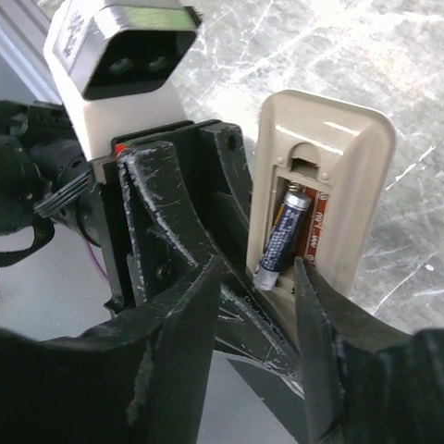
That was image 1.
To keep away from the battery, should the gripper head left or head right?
Left
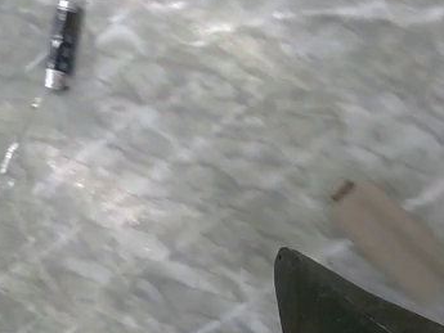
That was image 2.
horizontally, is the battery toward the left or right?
Left
